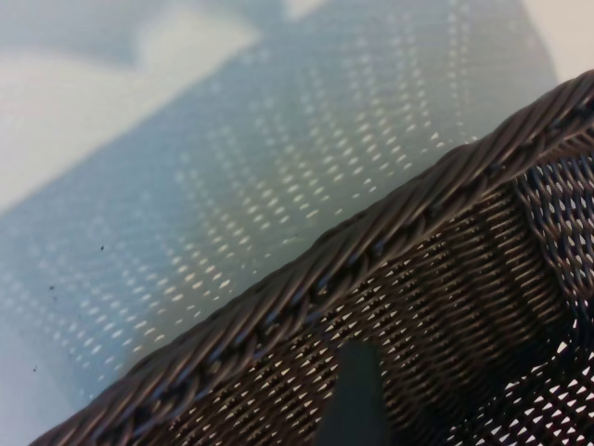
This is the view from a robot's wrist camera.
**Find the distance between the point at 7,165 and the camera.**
5.5 in

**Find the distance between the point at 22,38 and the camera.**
5.2 in

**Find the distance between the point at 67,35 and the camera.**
5.4 in

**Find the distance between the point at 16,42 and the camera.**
5.2 in

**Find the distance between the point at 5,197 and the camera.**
5.6 in

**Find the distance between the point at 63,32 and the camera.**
5.3 in

